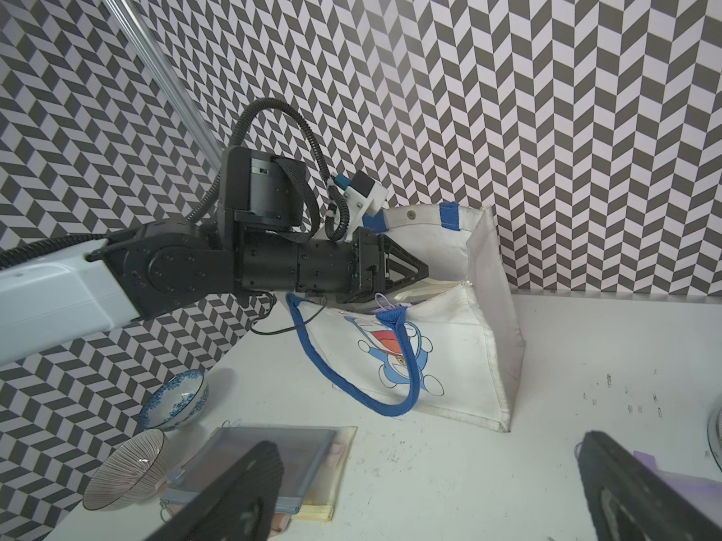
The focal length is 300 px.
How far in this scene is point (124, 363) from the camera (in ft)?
2.174

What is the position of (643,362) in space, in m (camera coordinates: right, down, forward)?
(0.398, 0.121, 0.362)

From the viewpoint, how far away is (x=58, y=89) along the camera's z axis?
2.058 ft

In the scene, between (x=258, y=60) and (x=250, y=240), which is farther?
(x=258, y=60)

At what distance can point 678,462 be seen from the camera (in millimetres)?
266

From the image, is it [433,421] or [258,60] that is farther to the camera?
[258,60]

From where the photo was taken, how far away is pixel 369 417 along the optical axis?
0.477 m

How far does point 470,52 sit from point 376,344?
1.286ft

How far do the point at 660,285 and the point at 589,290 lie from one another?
102mm

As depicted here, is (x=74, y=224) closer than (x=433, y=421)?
No

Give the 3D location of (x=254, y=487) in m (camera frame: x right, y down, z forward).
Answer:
(-0.029, 0.057, 0.088)

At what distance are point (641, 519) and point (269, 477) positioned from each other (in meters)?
0.096

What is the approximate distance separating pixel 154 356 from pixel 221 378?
5.37 inches

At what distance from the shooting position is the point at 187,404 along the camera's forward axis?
0.593 metres

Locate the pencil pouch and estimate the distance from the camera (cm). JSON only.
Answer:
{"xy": [426, 289], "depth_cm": 31.2}

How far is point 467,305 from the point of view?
0.940 feet

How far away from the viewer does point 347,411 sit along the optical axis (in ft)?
1.649

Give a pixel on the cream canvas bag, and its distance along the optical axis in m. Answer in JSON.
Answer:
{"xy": [471, 357], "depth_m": 0.327}

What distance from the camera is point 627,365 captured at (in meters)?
0.368
